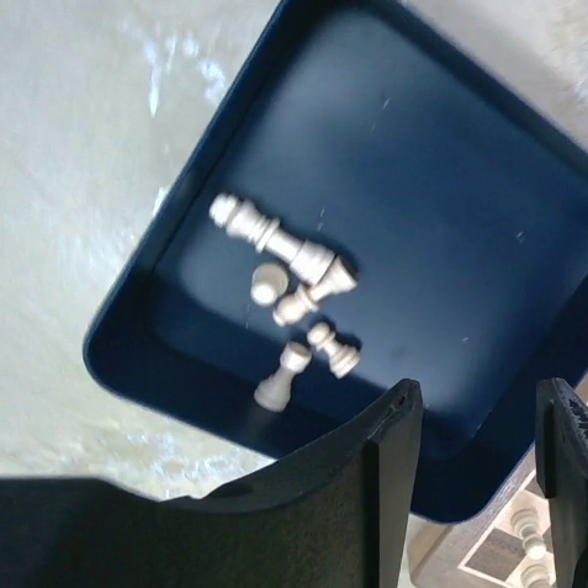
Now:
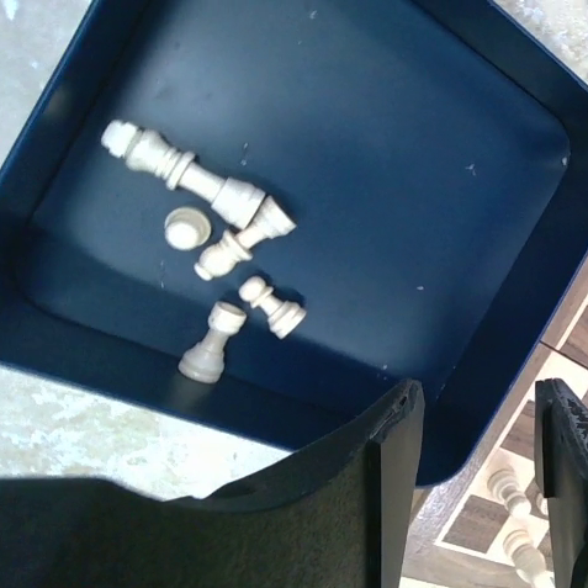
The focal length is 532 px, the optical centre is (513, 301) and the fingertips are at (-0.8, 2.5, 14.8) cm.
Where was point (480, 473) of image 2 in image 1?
[504, 510]
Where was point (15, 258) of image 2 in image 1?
[141, 302]
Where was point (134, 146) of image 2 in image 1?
[233, 217]
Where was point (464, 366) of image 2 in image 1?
[498, 412]
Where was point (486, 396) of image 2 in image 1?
[516, 437]
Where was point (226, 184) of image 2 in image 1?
[302, 248]
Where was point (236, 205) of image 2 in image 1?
[309, 266]
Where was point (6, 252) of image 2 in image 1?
[135, 300]
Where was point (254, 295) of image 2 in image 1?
[320, 338]
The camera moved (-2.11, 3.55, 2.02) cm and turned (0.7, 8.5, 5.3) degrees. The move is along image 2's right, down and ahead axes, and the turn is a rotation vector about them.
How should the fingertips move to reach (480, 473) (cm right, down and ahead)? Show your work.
In image 1: (504, 510)
Lens distortion: small
Without the rotation = (504, 510) rotated by (-0.7, -8.5, -5.3) degrees = (444, 524)
Shift in y = 524 − 473 = 51 px
Pixels from centre = 524 − 301 = 223 px
Depth = (focal length × move down − pixels from centre × move ahead) ÷ shift = (532 × 3.55 − 223 × 2.02) ÷ 51 = (1888.6 − 450.46) ÷ 51 = 1438.14 ÷ 51 = 28.2 cm
Right of the camera = (x − centre x) × depth ÷ focal length = (480 − 513) × 28.2 ÷ 532 = -1.7 cm
Down from the camera = (y − centre y) × depth ÷ focal length = (473 − 301) × 28.2 ÷ 532 = 9.1 cm
From the fingertips = (right, down, depth) − fingertips = (-1.7, 9.1, 28.2) − (-0.8, 2.5, 14.8) = (-0.9, 6.6, 13.4) cm
Between the fingers? no
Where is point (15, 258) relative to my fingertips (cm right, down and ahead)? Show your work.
In image 1: (141, 302)
Lens distortion: small
Without the rotation = (141, 302) rotated by (-0.7, -8.5, -5.3) degrees = (11, 352)
Shift in y = 352 − 258 = 94 px
Pixels from centre = 352 − 301 = 51 px
Depth = (focal length × move down − pixels from centre × move ahead) ÷ shift = (532 × 3.55 − 51 × 2.02) ÷ 94 = (1888.6 − 103.02) ÷ 94 = 1785.58 ÷ 94 = 19.0 cm
Right of the camera ≈ -18.0 cm
Down from the camera ≈ -1.6 cm
From the fingertips = (right, down, depth) − fingertips = (-18.0, -1.6, 19.0) − (-0.8, 2.5, 14.8) = (-17.2, -4.1, 4.2) cm
Between the fingers? no
